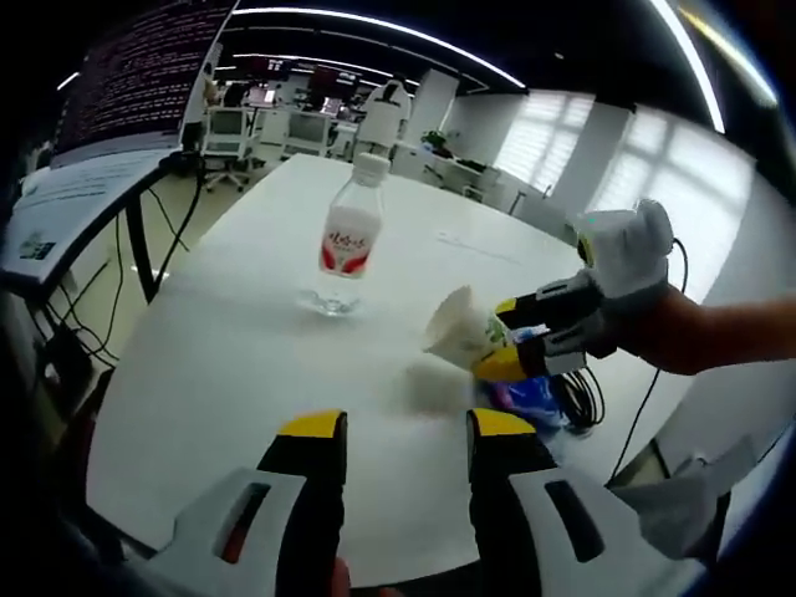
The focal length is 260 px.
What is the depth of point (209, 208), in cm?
176.7
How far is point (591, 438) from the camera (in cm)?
26.3
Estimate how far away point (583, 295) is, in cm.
20.2
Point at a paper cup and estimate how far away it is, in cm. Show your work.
Position in the image: (465, 330)
Edge pixels: (439, 357), (489, 309)
Size in pixels = sqrt((489 - 439)**2 + (357 - 309)**2) = 69 px
Actual size ~ 6.1 cm
Depth = focal length * actual size / size in pixels = 260 * 6.1 / 69 = 23.0 cm
